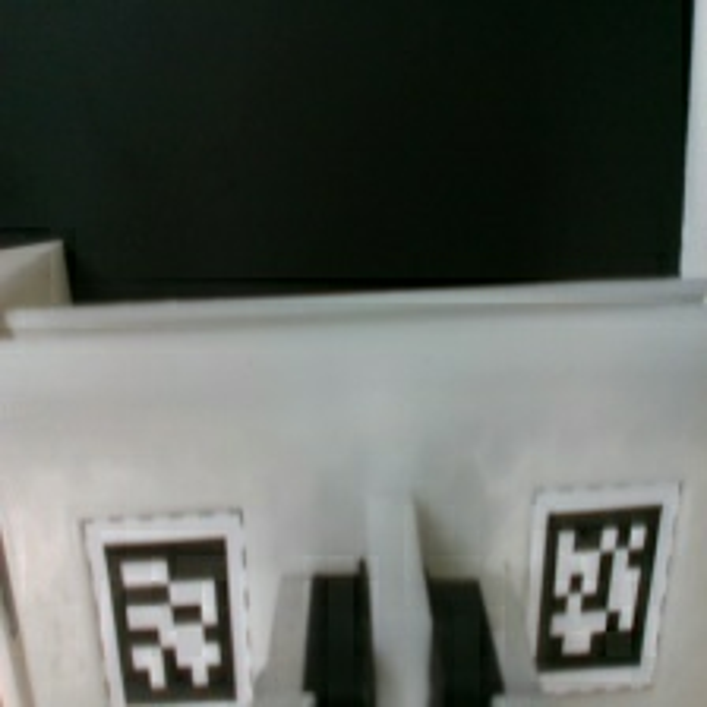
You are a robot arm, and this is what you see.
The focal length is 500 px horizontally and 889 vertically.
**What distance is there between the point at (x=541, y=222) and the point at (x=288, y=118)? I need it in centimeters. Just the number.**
7.2

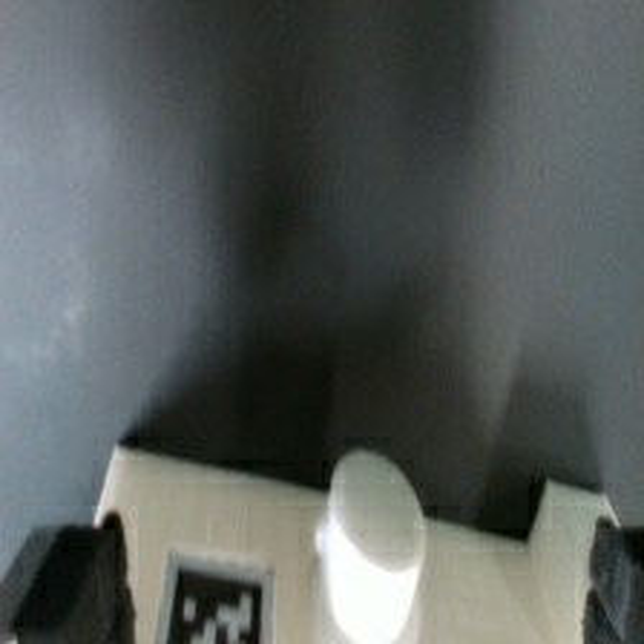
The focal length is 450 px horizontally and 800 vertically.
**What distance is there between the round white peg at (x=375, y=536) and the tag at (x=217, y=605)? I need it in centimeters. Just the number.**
3.9

